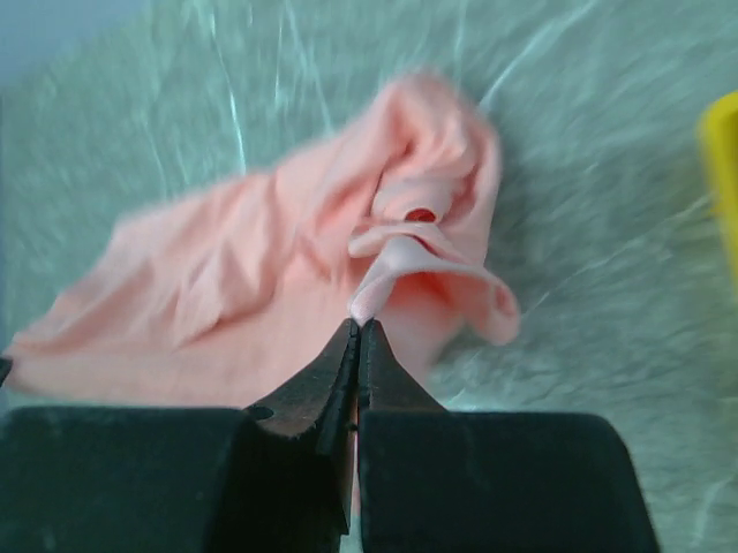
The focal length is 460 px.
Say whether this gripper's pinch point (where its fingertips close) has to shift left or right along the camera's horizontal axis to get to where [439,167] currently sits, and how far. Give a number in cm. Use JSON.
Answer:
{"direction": "right", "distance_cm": 5.3}

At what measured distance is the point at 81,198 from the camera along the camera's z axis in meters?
0.610

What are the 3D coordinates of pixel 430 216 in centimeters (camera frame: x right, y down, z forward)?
(3.9, -4.4, 34.1)

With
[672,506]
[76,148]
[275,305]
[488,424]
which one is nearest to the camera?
[488,424]

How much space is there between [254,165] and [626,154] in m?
0.356

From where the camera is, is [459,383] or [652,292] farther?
[459,383]

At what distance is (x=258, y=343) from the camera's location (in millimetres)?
449

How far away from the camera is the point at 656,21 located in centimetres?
33.9

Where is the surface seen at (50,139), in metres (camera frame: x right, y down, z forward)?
(-0.475, -0.195, 0.648)

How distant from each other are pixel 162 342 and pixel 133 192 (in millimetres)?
206

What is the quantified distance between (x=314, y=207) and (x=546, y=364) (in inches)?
9.18

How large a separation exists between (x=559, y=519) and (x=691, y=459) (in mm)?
372

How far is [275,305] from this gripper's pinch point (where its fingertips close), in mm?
311

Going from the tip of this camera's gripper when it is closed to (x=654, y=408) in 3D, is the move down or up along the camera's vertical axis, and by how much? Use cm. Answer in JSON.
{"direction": "down", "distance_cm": 7.9}

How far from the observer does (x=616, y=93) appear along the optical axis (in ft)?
1.141

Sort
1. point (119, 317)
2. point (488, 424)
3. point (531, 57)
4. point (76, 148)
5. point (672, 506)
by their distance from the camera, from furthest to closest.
point (76, 148) → point (119, 317) → point (531, 57) → point (672, 506) → point (488, 424)

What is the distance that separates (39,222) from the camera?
646 millimetres

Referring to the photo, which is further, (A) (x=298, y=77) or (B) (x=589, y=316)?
(A) (x=298, y=77)

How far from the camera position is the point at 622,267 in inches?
13.37

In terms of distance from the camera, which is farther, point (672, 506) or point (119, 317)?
point (119, 317)

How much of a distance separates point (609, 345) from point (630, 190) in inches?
4.64

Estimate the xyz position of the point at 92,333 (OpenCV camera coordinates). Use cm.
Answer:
(-34.4, 7.1, 54.2)

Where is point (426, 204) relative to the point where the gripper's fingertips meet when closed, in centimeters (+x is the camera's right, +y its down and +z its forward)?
(4.1, -7.0, 18.7)

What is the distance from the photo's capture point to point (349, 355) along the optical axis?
0.360ft

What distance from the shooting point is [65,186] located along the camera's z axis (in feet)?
2.055

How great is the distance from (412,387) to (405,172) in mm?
295

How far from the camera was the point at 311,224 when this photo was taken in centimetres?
40.4
